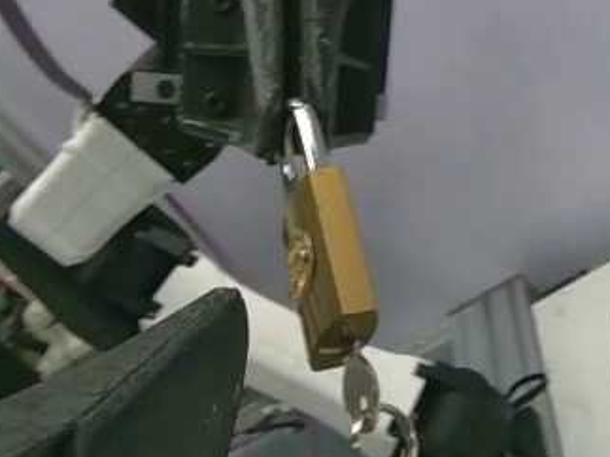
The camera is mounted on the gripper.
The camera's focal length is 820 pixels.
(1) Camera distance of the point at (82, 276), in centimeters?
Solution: approx. 57.3 cm
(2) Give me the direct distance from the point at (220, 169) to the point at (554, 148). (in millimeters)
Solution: approx. 324 mm
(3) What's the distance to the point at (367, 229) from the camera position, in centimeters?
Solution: approx. 83.6 cm
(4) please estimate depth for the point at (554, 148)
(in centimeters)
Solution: approx. 76.4 cm
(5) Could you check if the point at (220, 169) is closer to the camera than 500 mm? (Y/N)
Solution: N
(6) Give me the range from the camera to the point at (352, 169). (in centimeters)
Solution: approx. 80.5 cm
